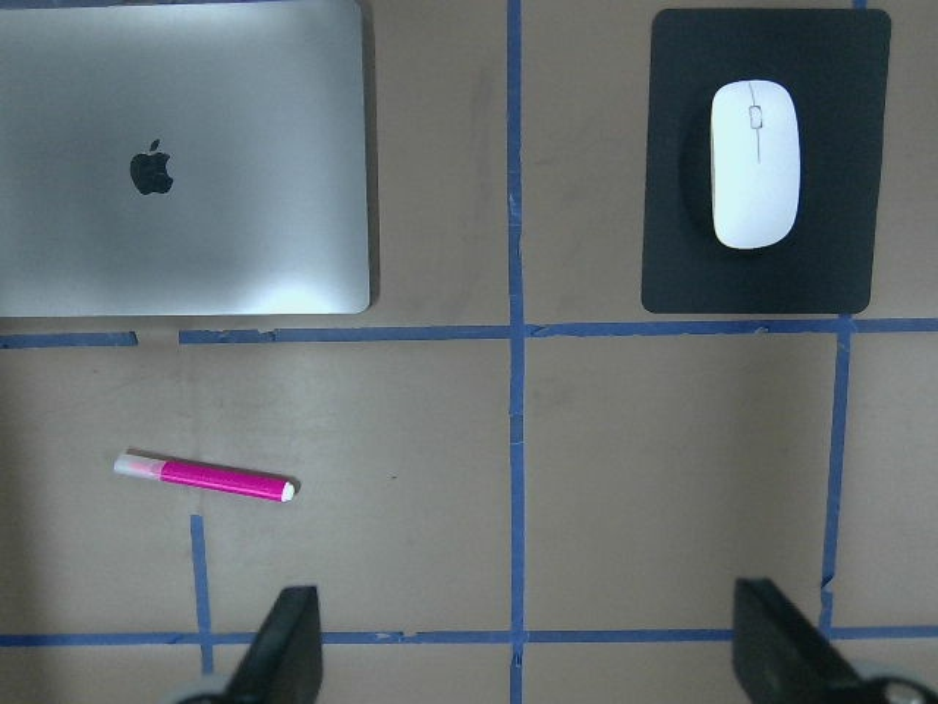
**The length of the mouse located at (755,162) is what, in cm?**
11 cm

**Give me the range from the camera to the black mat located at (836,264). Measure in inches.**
19 in

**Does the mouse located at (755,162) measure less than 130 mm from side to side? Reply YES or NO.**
YES

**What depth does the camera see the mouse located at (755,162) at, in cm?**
45 cm

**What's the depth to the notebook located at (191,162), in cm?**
47 cm

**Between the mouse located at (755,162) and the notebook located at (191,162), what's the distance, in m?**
0.38 m

